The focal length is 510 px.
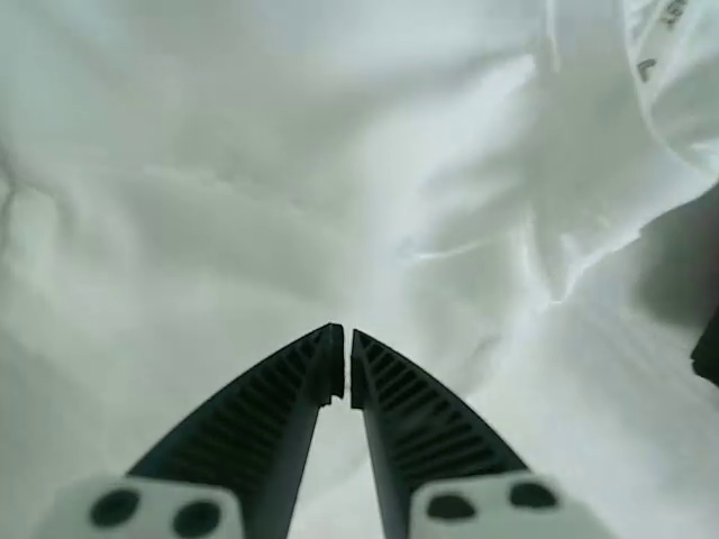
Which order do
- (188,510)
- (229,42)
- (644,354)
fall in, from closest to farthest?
(188,510), (229,42), (644,354)

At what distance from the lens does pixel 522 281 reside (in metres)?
0.154

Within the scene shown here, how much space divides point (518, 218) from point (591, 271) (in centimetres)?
2.9

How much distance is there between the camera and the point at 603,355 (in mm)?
161

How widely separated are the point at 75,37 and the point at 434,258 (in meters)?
0.112

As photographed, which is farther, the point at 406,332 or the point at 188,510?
the point at 406,332

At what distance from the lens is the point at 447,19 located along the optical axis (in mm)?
139

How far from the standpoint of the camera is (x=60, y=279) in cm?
14.1

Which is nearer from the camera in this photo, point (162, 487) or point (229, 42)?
point (162, 487)

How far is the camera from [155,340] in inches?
5.77

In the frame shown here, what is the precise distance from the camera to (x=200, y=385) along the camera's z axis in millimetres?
150

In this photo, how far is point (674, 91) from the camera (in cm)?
14.8

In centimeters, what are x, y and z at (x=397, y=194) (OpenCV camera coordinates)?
(0.7, -2.2, 14.6)

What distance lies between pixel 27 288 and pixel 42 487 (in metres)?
0.061

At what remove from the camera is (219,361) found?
0.491 feet

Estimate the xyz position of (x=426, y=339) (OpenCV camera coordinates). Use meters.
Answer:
(0.017, 0.021, 0.155)

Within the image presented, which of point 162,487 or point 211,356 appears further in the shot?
point 211,356

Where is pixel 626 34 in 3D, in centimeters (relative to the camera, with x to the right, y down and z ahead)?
(7.2, -6.7, 14.4)

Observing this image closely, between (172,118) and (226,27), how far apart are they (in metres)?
0.028

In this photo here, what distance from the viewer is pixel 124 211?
0.139m

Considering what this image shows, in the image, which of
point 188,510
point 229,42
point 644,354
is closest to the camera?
point 188,510
